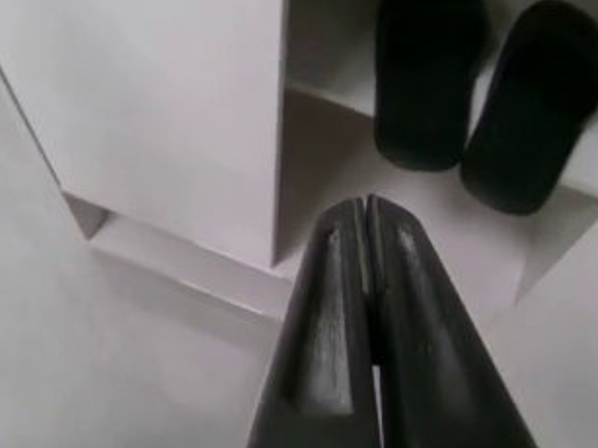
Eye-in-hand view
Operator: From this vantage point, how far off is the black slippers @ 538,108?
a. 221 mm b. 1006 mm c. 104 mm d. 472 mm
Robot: d
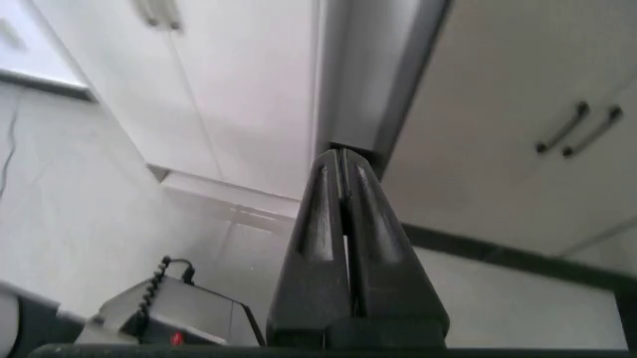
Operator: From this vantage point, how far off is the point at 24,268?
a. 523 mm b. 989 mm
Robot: b
